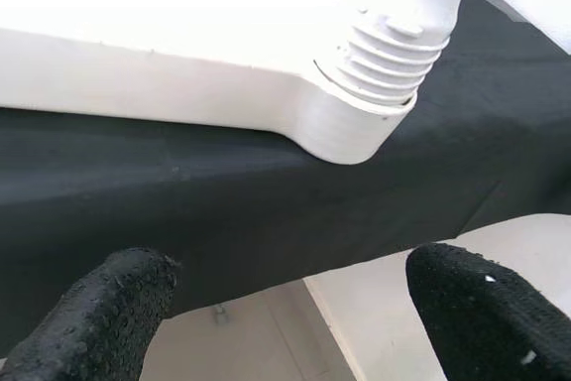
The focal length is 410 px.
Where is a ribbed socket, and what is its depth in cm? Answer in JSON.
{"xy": [378, 65], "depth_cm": 16.5}
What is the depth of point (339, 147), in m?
0.202
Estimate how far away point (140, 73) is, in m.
0.168
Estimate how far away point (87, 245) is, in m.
0.174
